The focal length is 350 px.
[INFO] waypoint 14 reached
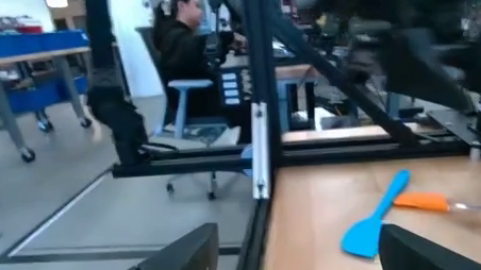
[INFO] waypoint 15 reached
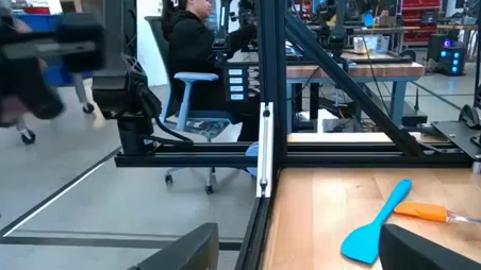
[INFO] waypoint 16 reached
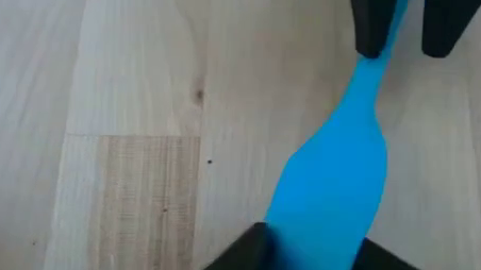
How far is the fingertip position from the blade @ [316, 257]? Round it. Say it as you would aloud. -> Three centimetres.
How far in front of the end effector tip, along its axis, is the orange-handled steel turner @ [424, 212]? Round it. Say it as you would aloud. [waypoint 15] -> Twenty-eight centimetres.
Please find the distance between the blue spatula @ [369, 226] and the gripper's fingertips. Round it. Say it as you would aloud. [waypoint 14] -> Twenty-nine centimetres.
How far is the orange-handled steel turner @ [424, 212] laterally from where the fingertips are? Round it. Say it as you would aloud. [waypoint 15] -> Seventeen centimetres right.
